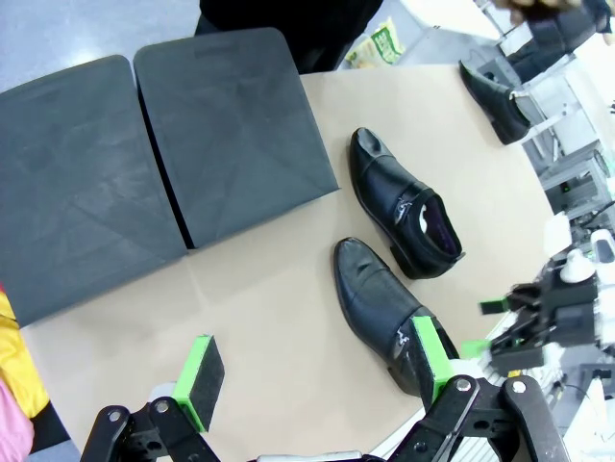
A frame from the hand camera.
Find the true width of the shoe near 406,207.
A: 98mm B: 211mm
Answer: A
Could you estimate how far the shoe near 406,207 is from the camera?
A: 239mm B: 501mm C: 1048mm
Answer: B
